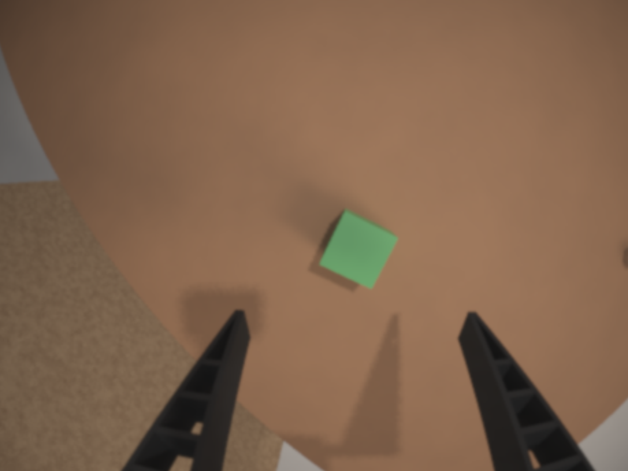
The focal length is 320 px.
From the cube at (359, 248), how far is the spot at pixel (223, 41), in inches? Tell me briefly. -> Just about 6.6 inches.
Compute the depth of the spot at pixel (107, 132) in camera coordinates. Give it in inches. Tell me briefly. -> 8.1 inches or so.
How far from the camera would you say the spot at pixel (223, 41) is, in inches? Tell me briefly. -> About 7.4 inches.
If I'm looking through this camera, how far away is the cube at (359, 248), in inches? Tell me briefly. -> Its depth is about 6.6 inches.
From the camera, how far is the spot at pixel (387, 444), in inches? Tell me briefly. -> Close to 8.6 inches.
What's the distance from my viewpoint to the spot at pixel (363, 295), in inches? Tell me briefly. -> Depth: 8.0 inches.
The spot at pixel (446, 355) is how far from the camera, in inches? Tell me briefly. -> The camera is 8.0 inches from the spot at pixel (446, 355).
